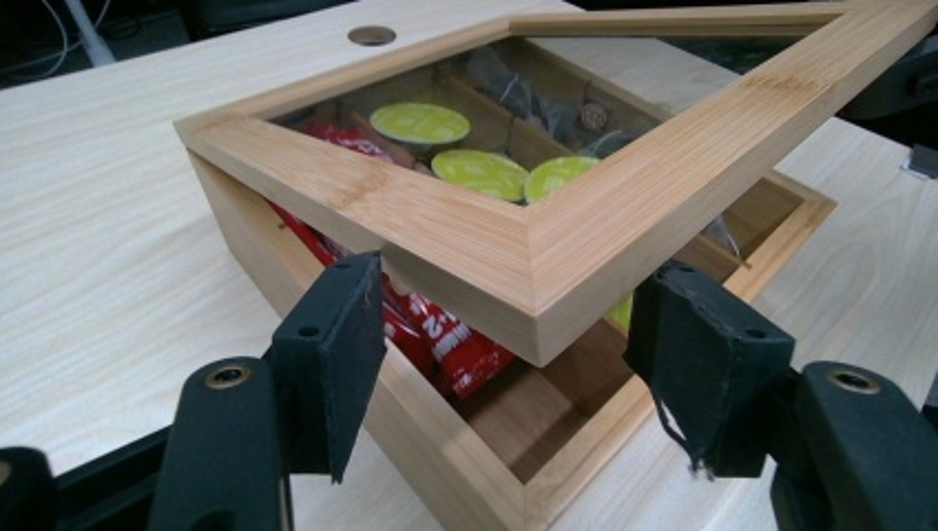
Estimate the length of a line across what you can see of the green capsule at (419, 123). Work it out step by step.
Actual size: about 5.0 cm
Edge pixels: (375, 113), (465, 135)
Size in the image = sqrt((465 - 375)^2 + (135 - 113)^2) = 93 px
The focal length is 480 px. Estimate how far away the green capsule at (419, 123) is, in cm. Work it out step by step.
Depth = focal length * actual size / size in the image = 480 * 5.0 / 93 = 25.8 cm
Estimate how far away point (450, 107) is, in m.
0.272
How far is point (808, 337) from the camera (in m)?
0.273
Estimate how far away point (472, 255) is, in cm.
9.0
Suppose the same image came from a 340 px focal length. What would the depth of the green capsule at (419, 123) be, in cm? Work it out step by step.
Depth = focal length * actual size / size in the image = 340 * 5.0 / 93 = 18.3 cm
